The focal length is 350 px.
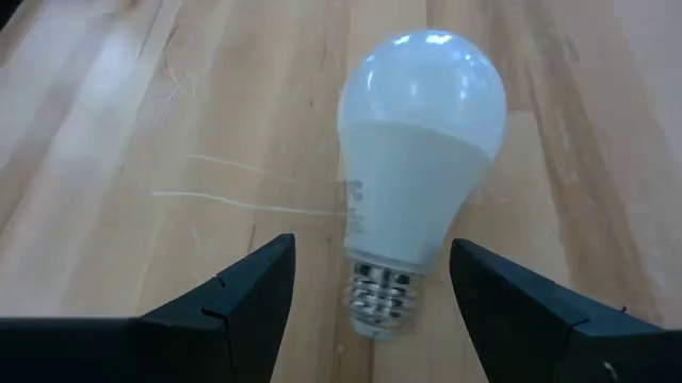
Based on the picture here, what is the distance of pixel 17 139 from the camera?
0.203m

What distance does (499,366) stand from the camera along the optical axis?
0.259 feet

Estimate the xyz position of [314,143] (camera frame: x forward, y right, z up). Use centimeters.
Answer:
(15.6, -1.3, 2.3)

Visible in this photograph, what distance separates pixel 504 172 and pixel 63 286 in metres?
0.194

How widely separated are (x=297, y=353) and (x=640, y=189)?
0.431 ft

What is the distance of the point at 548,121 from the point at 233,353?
0.138 m

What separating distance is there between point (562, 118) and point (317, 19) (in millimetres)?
133

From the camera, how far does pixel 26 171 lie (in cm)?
19.0

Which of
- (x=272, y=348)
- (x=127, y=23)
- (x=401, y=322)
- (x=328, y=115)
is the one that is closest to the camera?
(x=272, y=348)

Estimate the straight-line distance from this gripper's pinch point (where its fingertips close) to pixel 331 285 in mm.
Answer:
27

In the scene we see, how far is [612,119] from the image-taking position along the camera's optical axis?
131 mm

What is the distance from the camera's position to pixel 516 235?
0.120 meters

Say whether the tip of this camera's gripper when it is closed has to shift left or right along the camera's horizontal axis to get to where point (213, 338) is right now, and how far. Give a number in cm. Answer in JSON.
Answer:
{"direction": "left", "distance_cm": 3.1}

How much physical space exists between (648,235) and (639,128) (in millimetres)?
43

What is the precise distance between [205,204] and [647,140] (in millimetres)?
177

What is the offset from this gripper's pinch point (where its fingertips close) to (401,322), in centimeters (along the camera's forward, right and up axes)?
(0.4, 0.9, -2.3)

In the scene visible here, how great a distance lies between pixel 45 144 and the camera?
196 millimetres

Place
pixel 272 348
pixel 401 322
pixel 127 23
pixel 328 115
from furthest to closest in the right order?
1. pixel 127 23
2. pixel 328 115
3. pixel 401 322
4. pixel 272 348

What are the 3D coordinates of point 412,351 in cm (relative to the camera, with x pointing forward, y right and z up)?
(11.2, 2.2, -5.1)

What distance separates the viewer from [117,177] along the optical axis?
17.3cm

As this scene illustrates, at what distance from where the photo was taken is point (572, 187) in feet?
0.403

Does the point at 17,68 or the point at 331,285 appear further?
the point at 17,68

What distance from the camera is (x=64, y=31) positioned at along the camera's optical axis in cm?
24.1

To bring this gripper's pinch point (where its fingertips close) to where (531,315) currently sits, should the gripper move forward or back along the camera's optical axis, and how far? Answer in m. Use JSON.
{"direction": "back", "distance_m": 0.042}

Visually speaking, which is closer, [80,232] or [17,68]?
[80,232]

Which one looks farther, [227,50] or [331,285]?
[227,50]

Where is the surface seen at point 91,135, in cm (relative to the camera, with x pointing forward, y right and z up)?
(19.1, -14.1, 3.3)
